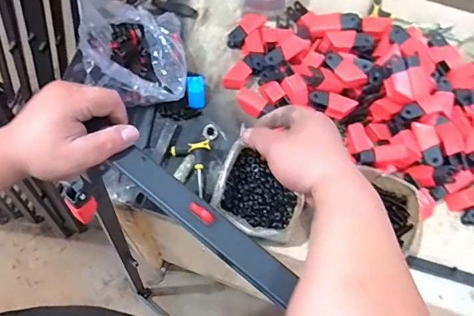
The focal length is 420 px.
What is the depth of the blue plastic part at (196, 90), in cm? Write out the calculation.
Edge pixels: (195, 75), (196, 110)
True size ≈ 6.5 cm
Apparent size = √((196 − 195)² + (110 − 75)²) = 35 px
Depth = focal length × true size ÷ apparent size = 420 × 6.5 ÷ 35 = 78.0 cm
